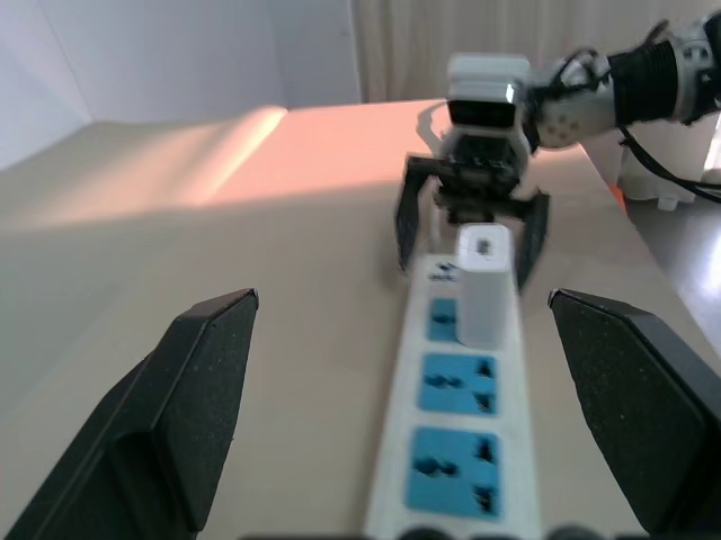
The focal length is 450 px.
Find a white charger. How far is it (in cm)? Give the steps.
Position in the image: (484, 250)
Edge pixels: (484, 224), (484, 348)
Size in the image = 348 - 224 = 124 px
Physical size ~ 6.5 cm
Depth = focal length * physical size / size in the image = 450 * 6.5 / 124 = 23.6 cm
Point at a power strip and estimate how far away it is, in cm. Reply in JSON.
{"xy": [454, 467], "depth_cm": 18.5}
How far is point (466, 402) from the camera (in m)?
0.21
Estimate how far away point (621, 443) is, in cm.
7.6
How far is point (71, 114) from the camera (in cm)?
81.3
